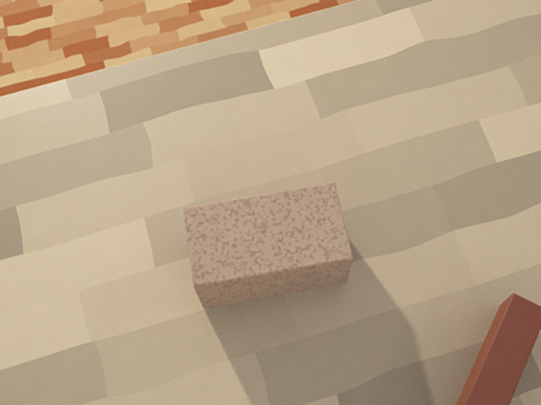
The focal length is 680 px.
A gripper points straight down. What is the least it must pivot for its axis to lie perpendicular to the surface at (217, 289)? about 90°
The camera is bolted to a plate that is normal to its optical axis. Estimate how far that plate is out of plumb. about 66°
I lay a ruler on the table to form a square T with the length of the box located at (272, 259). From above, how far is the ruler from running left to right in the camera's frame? about 84°
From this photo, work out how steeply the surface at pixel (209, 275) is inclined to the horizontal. about 0°
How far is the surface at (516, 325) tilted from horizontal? about 0°
